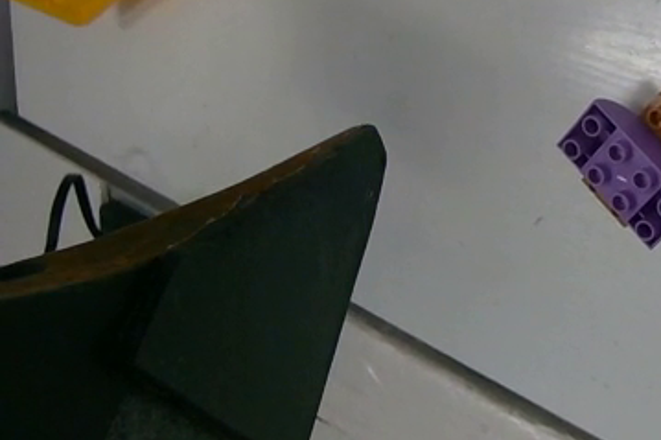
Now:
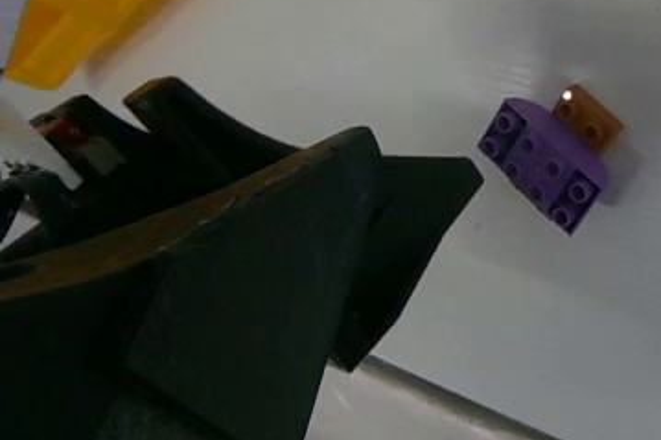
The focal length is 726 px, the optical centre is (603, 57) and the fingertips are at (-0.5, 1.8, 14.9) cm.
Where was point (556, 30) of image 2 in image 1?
[651, 29]
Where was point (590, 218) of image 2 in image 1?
out of view
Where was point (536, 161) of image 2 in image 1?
[622, 169]
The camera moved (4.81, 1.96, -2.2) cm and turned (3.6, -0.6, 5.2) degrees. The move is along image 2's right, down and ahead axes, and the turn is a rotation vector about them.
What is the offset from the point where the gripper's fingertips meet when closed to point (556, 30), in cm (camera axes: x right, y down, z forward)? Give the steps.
Match in image 1: (651, 29)
Lens distortion: small
Without the rotation = (651, 29) rotated by (-3.6, 0.6, -5.2) degrees = (658, 70)
Disparity in x = 658 - 556 = 102 px
Pixels from centre = 658 - 603 = 55 px
Depth = (focal length * move right - pixels from centre * move ahead) / disparity = (726 * 4.81 - 55 * (-2.2)) / 102 = (3492.06 - (-121)) / 102 = 3613.06 / 102 = 35.4 cm
Right of the camera = (x - centre x) * depth / focal length = (556 - 603) * 35.4 / 726 = -2.3 cm
Down from the camera = (y - centre y) * depth / focal length = (30 - 57) * 35.4 / 726 = -1.3 cm
Offset = (right, down, depth) - fingertips = (-2.3, -1.3, 35.4) - (-0.5, 1.8, 14.9) = (-1.8, -3.1, 20.5) cm
Between the fingers? no
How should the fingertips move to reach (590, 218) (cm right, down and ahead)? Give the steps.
Match in image 1: out of view, so can't triangulate
Depth ~ 36.0 cm
Right of the camera = (x - centre x) * depth / focal length = (590 - 603) * 36.0 / 726 = -0.6 cm
Down from the camera = (y - centre y) * depth / focal length = (218 - 57) * 36.0 / 726 = 8.0 cm
Offset = (right, down, depth) - fingertips = (-0.6, 8.0, 36.0) - (-0.5, 1.8, 14.9) = (-0.1, 6.2, 21.1) cm
Between the fingers? no
